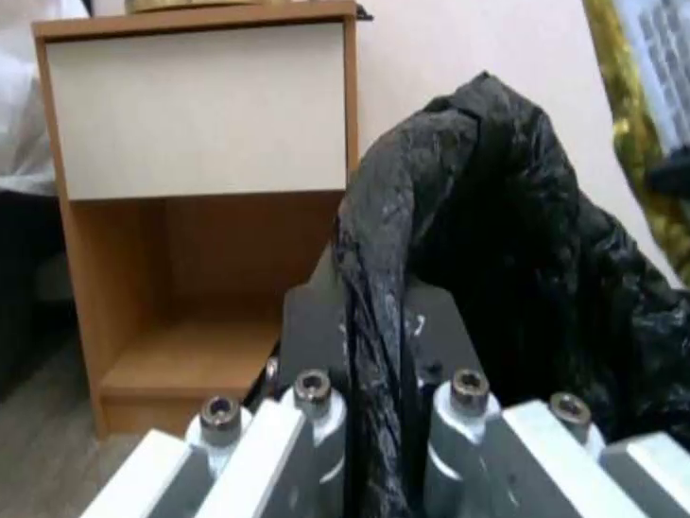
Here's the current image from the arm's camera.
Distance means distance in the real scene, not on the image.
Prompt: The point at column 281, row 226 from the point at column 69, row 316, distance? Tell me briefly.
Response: Roughly 19.2 inches.

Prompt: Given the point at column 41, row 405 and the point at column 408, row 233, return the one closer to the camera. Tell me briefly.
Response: Should be the point at column 408, row 233.

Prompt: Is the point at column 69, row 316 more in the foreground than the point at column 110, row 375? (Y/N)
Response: N.

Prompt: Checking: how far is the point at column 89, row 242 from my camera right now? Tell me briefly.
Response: I'd estimate 24.2 inches.

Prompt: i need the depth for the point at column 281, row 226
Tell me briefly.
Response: Depth: 34.7 inches.

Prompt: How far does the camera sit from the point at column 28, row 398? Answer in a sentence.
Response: The camera is 28.9 inches from the point at column 28, row 398.

